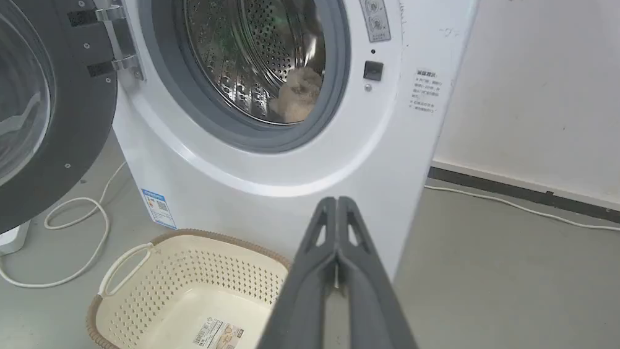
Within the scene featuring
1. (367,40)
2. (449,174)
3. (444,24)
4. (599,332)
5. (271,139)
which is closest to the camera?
(444,24)

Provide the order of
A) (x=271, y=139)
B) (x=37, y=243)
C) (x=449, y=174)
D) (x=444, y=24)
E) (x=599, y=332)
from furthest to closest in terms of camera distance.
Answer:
(x=449, y=174), (x=37, y=243), (x=599, y=332), (x=271, y=139), (x=444, y=24)

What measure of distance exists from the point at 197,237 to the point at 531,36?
0.897 m

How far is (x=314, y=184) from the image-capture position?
51.5 centimetres

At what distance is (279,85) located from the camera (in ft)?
2.899

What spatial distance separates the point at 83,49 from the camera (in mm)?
469

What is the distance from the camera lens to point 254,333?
0.583 metres

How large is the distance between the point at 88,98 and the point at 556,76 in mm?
1004

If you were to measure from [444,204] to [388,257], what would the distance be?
47.1cm

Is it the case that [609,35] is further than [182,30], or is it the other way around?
[609,35]

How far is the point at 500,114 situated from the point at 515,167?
0.585ft

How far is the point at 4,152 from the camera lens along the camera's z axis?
384 mm

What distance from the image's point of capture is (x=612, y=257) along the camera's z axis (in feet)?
2.374

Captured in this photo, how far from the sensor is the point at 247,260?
594 mm

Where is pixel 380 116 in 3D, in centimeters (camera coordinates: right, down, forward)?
(9.6, -7.8, 40.7)

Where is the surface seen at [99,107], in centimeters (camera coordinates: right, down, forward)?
(-34.2, -10.9, 51.3)

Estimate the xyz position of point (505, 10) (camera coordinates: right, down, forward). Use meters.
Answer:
(0.470, -0.395, 0.703)

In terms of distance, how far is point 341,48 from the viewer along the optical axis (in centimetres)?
38.3

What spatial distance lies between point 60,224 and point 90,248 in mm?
153

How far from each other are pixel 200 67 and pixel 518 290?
0.838 meters

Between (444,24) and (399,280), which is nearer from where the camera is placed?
(444,24)

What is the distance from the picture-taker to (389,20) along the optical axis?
345mm

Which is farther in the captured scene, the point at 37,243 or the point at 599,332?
the point at 37,243
